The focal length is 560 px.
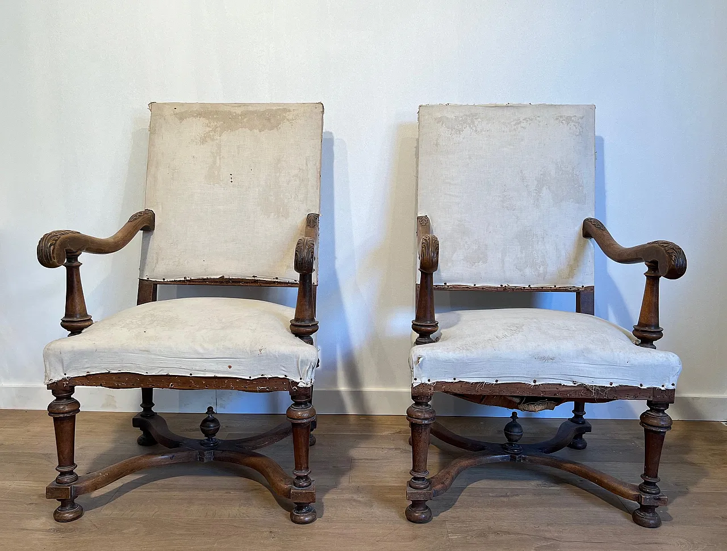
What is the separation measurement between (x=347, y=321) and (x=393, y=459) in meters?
0.57

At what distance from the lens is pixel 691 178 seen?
2.08 metres

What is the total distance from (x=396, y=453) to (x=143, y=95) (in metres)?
1.57

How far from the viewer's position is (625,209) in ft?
6.87

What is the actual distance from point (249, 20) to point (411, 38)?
1.95 ft

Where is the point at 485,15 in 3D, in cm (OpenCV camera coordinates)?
(44, -94, 203)

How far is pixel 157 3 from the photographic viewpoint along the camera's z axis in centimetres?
204

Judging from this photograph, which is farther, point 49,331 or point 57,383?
point 49,331

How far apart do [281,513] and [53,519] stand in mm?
562

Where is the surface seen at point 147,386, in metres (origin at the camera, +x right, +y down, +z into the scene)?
(-0.52, 0.27, 1.34)

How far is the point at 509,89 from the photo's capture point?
2.05m

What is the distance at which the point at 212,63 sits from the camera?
2.06m

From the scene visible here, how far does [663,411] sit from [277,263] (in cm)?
114

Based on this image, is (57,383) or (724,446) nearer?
(57,383)

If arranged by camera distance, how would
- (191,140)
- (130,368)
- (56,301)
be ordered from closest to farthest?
1. (130,368)
2. (191,140)
3. (56,301)

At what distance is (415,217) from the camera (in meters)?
2.11

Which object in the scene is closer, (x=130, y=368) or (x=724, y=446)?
(x=130, y=368)

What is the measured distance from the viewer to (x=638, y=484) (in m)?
1.55

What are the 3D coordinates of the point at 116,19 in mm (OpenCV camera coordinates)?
(-904, -938, 2053)

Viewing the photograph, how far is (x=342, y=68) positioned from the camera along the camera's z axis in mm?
2055

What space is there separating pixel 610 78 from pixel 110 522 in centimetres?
213

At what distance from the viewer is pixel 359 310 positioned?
213 cm

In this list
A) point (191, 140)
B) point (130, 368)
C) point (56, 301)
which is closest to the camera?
point (130, 368)
